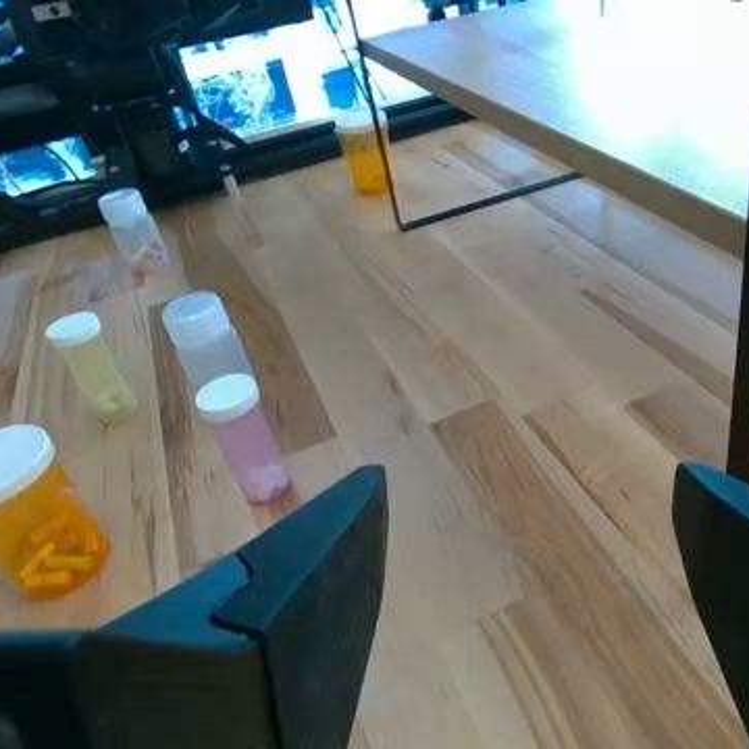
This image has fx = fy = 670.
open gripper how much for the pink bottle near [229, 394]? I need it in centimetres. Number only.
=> 2.3
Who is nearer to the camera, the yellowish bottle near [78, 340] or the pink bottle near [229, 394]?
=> pink bottle
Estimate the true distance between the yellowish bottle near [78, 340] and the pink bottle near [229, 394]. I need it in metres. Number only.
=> 0.130
